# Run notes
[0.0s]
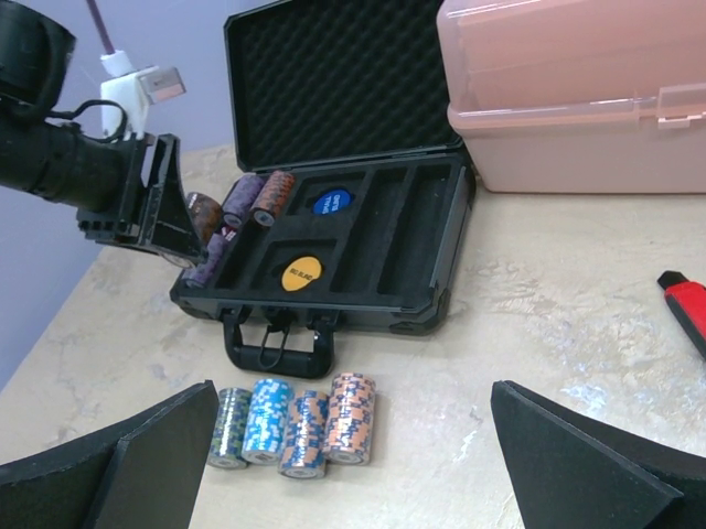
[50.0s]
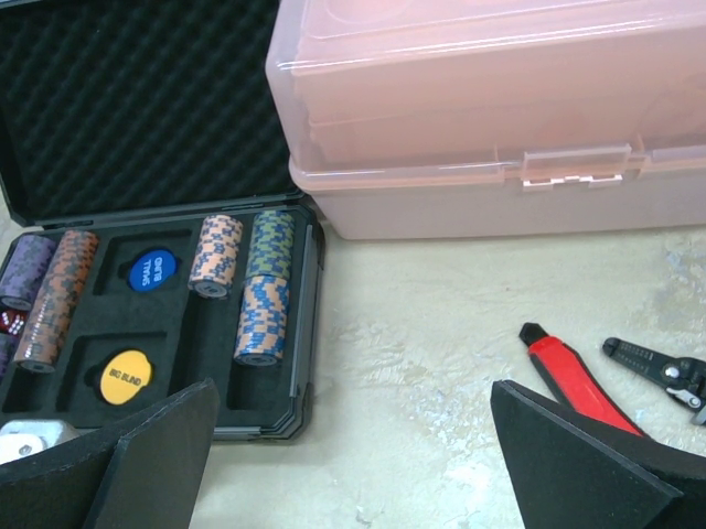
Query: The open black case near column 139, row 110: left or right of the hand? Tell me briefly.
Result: Should be left.
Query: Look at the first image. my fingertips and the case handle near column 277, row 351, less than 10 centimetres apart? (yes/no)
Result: No.
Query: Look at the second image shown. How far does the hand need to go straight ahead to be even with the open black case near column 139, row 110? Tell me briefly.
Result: I'd say 36.9 centimetres.
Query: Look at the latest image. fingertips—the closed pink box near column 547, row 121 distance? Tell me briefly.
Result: I'd put it at 26.0 centimetres.
